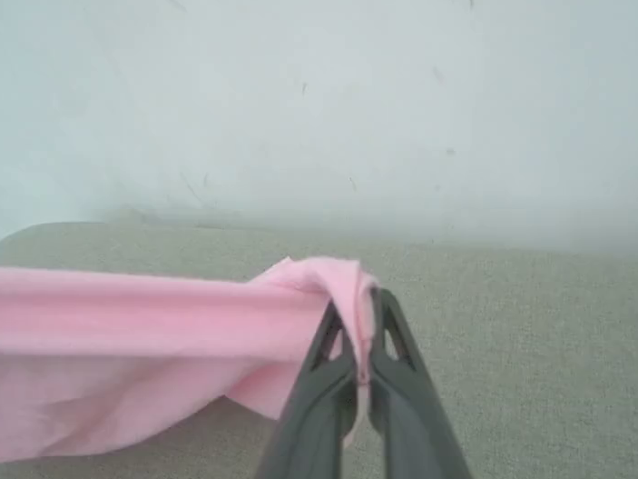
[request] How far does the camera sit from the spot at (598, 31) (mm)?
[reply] 340 millimetres
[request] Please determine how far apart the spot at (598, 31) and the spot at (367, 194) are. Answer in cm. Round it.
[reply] 30 centimetres
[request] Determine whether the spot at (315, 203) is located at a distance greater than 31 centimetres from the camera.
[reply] yes
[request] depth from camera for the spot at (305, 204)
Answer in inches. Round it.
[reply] 25 inches
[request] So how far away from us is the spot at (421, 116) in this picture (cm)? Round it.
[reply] 46 centimetres
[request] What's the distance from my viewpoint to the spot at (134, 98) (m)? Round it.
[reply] 0.60 metres
